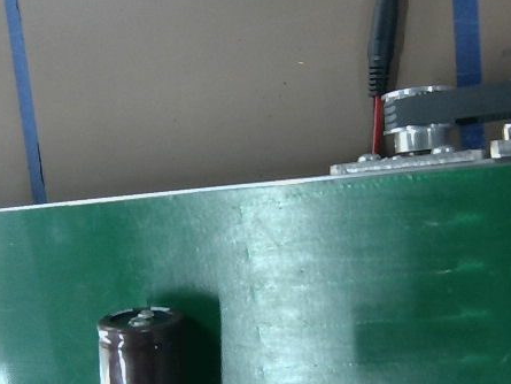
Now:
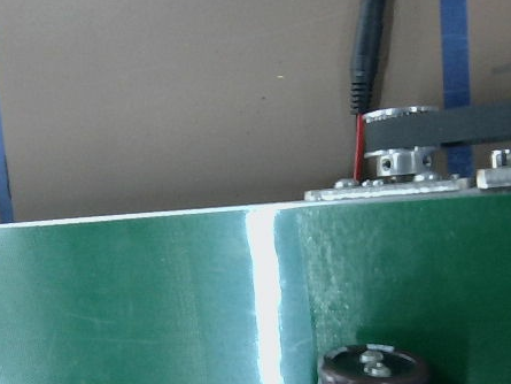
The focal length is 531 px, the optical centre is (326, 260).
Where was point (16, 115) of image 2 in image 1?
[48, 104]
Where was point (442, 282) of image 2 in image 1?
[459, 246]
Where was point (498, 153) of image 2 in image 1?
[510, 126]
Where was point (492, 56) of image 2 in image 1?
[502, 39]
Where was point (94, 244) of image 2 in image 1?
[132, 220]
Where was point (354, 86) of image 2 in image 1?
[371, 70]
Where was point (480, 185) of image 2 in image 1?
[494, 155]
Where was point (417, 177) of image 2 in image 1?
[434, 150]
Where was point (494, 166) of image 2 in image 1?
[506, 138]
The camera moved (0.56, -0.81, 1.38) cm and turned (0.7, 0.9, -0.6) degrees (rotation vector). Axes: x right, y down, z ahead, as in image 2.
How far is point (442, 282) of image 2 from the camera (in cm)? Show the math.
In image 1: (459, 246)
Lens distortion: small
Corrected for the turn = (459, 246) rotated by (-0.7, -0.9, 0.6) degrees = (450, 254)
Parallax in y = 254 - 282 = -28 px
Pixels from centre = 254 - 260 = -6 px
Depth = (focal length · move down - pixels from centre · move ahead) / parallax = (531 · (-0.81) - (-6) · 1.38) / (-28) = (-430.11 - (-8.28)) / (-28) = -421.83 / (-28) = 15.1 cm
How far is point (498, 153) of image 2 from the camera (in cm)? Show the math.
In image 1: (510, 126)
Lens distortion: small
Corrected for the turn = (510, 126) rotated by (-0.7, -0.9, 0.6) degrees = (502, 135)
Parallax in y = 135 - 153 = -18 px
Pixels from centre = 135 - 260 = -125 px
Depth = (focal length · move down - pixels from centre · move ahead) / parallax = (531 · (-0.81) - (-125) · 1.38) / (-18) = (-430.11 - (-172.5)) / (-18) = -257.61 / (-18) = 14.3 cm
